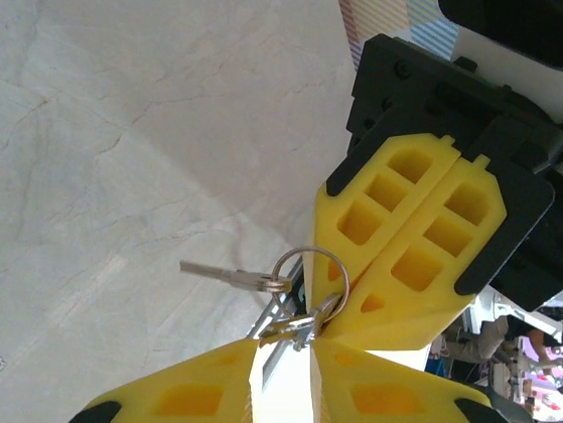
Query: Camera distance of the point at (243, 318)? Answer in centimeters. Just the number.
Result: 41.2
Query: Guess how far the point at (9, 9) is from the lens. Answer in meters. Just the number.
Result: 0.233
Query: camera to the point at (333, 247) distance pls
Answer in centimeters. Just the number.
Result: 10.8
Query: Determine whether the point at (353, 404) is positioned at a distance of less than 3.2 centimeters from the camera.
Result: no
